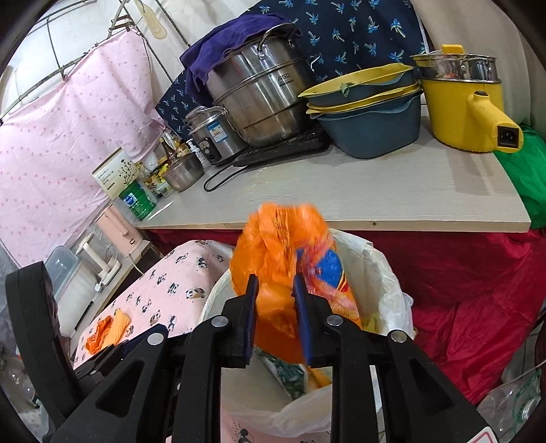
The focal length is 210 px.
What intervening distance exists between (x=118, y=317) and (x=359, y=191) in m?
0.557

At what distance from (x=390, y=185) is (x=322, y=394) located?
264 millimetres

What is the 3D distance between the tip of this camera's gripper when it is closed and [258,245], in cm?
3.0

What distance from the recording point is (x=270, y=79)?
0.386 meters

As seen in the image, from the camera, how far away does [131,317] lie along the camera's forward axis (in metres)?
0.378

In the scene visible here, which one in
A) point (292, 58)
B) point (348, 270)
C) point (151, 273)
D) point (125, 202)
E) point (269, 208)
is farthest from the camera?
point (125, 202)

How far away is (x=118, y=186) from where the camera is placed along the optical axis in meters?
0.813

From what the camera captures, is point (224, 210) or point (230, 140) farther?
point (230, 140)

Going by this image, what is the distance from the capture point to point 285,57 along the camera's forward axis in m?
0.365

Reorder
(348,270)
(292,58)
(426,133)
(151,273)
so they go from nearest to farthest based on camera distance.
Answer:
(348,270) → (426,133) → (292,58) → (151,273)

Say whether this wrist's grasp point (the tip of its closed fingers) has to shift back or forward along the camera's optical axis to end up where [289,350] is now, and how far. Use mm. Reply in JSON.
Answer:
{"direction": "back", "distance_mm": 23}

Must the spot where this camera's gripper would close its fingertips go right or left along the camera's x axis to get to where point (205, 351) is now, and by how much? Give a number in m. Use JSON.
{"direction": "left", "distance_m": 0.024}

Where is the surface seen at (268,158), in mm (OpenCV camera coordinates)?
(-15, -179, 517)

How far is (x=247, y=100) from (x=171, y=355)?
0.504 m

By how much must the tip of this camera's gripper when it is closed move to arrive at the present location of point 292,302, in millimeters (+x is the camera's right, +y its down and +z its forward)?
(8, 0, -27)

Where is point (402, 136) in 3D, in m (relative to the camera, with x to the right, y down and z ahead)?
(0.219, -0.160, 0.289)

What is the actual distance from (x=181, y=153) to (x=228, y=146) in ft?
1.691

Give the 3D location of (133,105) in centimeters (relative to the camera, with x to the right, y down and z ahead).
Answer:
(-84.5, -74.4, 89.1)

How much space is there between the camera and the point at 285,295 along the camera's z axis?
0.344ft

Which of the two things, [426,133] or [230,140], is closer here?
[426,133]

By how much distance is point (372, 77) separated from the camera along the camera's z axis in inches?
13.38

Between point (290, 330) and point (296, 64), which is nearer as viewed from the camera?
point (290, 330)

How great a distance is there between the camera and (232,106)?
44.9 cm

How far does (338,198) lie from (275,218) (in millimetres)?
170

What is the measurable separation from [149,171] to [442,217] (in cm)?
127.2

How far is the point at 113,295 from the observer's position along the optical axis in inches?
25.57

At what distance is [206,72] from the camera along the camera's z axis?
0.335 metres
